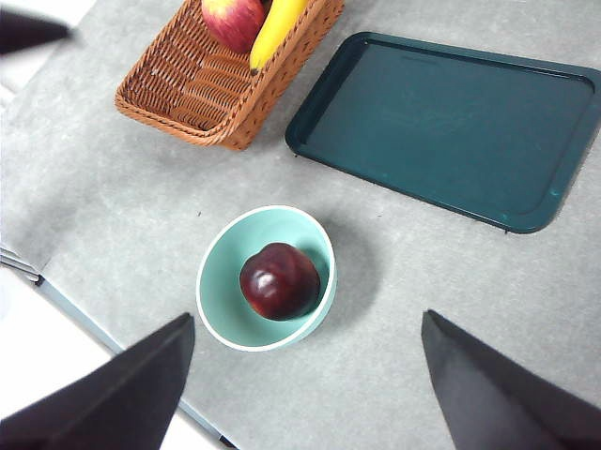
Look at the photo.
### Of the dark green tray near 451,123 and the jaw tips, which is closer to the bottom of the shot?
The jaw tips are nearer the bottom of the shot than the dark green tray near 451,123.

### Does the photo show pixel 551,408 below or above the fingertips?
In the photo, pixel 551,408 is below the fingertips.

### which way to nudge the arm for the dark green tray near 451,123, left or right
right

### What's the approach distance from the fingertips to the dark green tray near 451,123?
294 mm from the fingertips.

